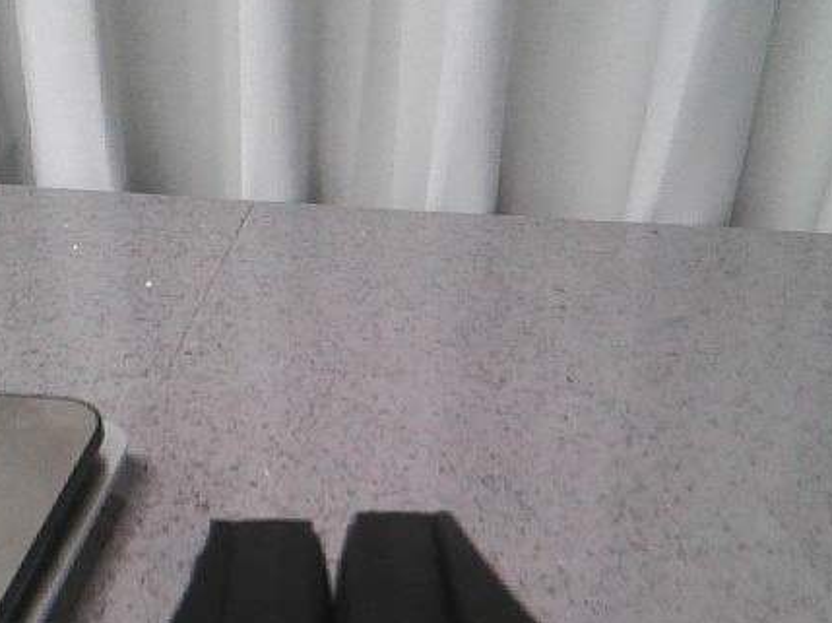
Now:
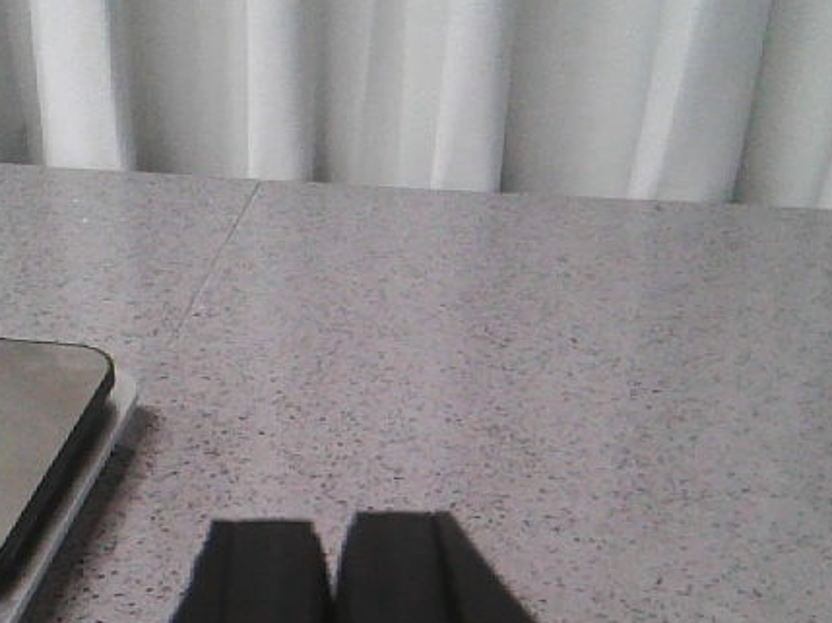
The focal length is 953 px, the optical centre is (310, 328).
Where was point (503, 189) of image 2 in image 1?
[499, 211]
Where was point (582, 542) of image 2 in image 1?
[577, 604]
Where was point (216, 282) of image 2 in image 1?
[208, 315]
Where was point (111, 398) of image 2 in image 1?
[100, 453]
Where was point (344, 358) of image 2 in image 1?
[337, 399]
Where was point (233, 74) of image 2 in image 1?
[225, 93]
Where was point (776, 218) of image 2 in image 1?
[774, 242]
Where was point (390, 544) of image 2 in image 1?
on the gripper
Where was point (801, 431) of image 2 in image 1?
[799, 480]
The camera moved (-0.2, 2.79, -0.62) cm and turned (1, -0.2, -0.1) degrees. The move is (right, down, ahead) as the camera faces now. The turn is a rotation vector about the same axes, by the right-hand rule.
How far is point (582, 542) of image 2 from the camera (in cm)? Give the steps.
In image 1: (577, 604)
Lens distortion: small
Corrected for the turn = (577, 604) rotated by (-1, 0.2, 0.1) degrees = (582, 623)
Parallax in y = 623 - 542 = 81 px
Pixels from centre = 623 - 328 = 295 px
Depth = (focal length * move down - pixels from centre * move ahead) / parallax = (953 * 2.79 - 295 * (-0.62)) / 81 = (2658.87 - (-182.9)) / 81 = 2841.77 / 81 = 35.1 cm
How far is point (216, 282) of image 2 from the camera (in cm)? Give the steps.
In image 1: (208, 315)
Lens distortion: small
Corrected for the turn = (208, 315) rotated by (-1, 0.2, 0.1) degrees = (211, 331)
Parallax in y = 331 - 282 = 49 px
Pixels from centre = 331 - 328 = 3 px
Depth = (focal length * move down - pixels from centre * move ahead) / parallax = (953 * 2.79 - 3 * (-0.62)) / 49 = (2658.87 - (-1.86)) / 49 = 2660.73 / 49 = 54.3 cm
